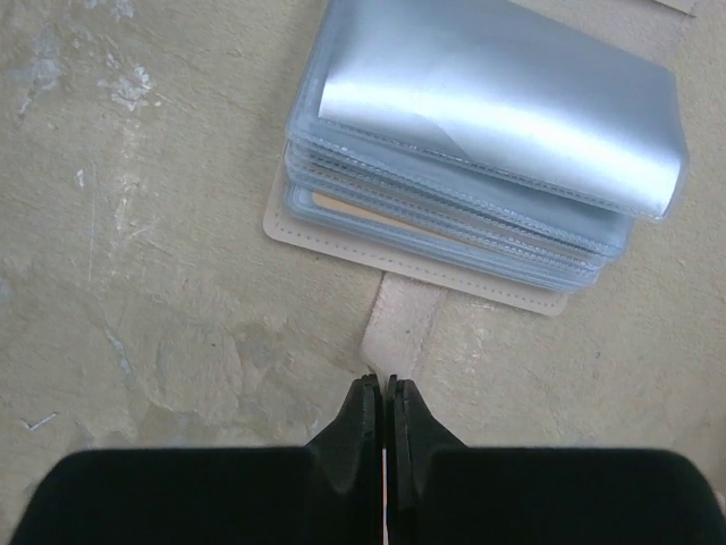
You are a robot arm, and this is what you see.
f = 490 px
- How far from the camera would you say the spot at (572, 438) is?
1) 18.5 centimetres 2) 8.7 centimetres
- 1) 18.5 centimetres
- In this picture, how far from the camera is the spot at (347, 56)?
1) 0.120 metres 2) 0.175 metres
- 1) 0.120 metres
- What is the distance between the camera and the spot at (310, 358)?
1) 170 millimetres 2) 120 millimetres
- 1) 170 millimetres
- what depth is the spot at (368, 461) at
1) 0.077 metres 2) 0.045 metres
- 1) 0.077 metres
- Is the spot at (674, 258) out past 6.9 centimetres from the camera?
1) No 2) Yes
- 2) Yes
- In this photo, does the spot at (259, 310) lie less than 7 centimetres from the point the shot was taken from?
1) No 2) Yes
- 1) No
